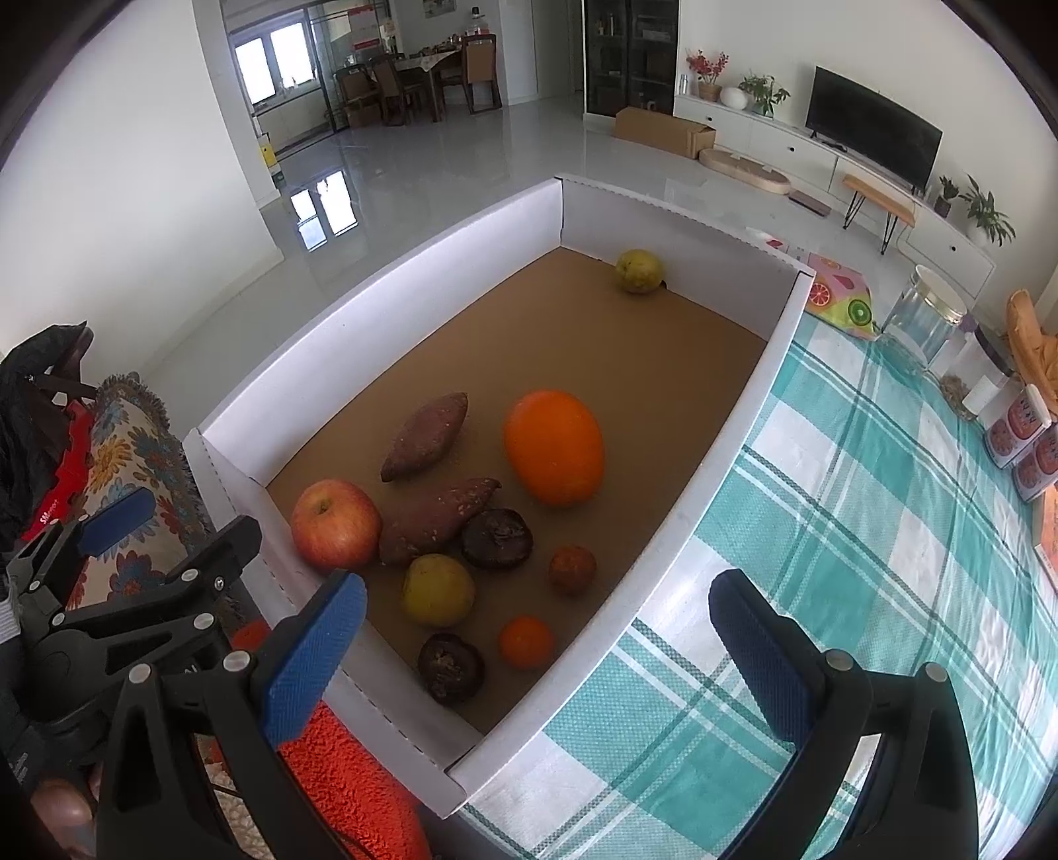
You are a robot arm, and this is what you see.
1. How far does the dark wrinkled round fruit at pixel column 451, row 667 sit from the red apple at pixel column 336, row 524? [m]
0.117
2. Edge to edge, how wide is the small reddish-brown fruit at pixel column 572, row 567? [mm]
30
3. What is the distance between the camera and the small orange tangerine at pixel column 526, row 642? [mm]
227
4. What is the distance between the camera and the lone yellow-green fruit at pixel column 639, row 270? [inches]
15.1
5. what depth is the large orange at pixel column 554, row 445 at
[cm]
25.9
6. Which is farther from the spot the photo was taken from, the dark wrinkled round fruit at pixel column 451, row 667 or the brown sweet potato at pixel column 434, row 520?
brown sweet potato
